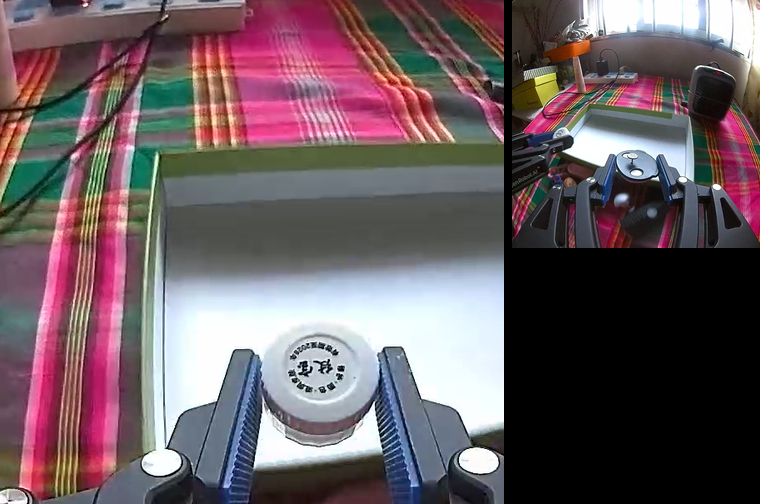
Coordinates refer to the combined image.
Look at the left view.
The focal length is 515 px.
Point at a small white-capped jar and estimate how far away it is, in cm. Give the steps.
Pixel: (319, 390)
Edge pixels: (263, 391), (379, 378)
Size in pixels = √((379 − 263)² + (391 − 378)²) = 117 px
Real size ≈ 2.6 cm
Depth = focal length × real size ÷ size in pixels = 515 × 2.6 ÷ 117 = 11.4 cm
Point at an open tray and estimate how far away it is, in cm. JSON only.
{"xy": [400, 274], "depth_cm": 23.0}
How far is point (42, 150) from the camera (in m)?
0.272
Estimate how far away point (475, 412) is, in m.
0.185
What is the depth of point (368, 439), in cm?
17.3
